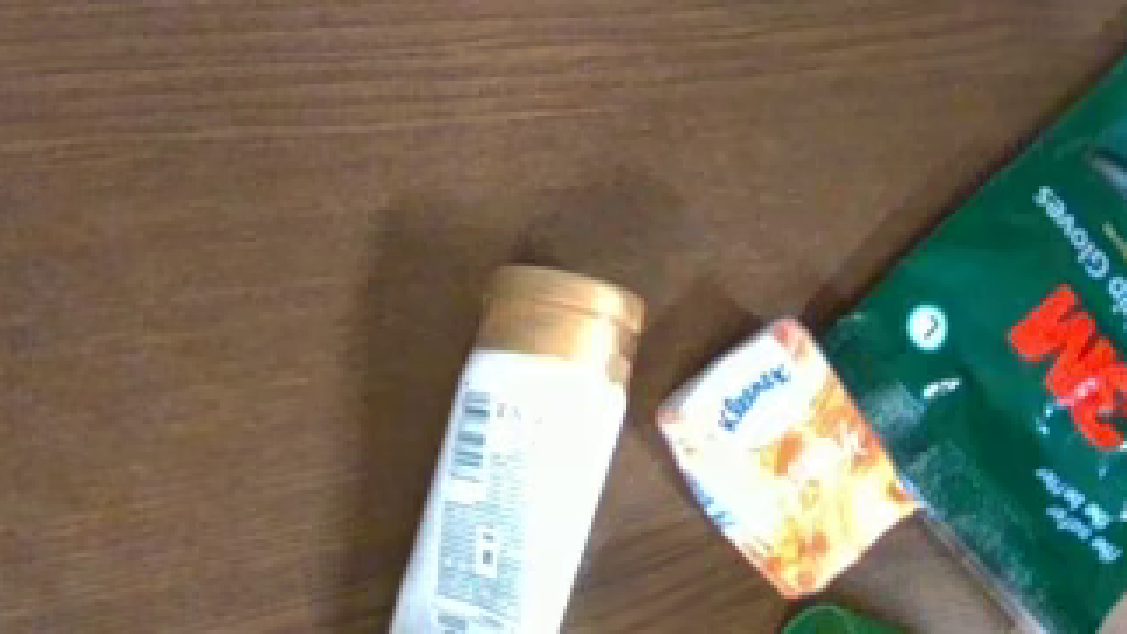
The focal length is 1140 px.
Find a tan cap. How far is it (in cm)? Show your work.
Location: (558, 313)
Opposite edges: (488, 297), (636, 339)
Apparent size = √((636 - 488)² + (339 - 297)²) = 154 px
True size ≈ 4.4 cm
Depth = focal length · true size / apparent size = 1140 · 4.4 / 154 = 32.6 cm
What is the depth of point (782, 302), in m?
0.388
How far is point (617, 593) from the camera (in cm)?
36.5
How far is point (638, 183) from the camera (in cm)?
38.0
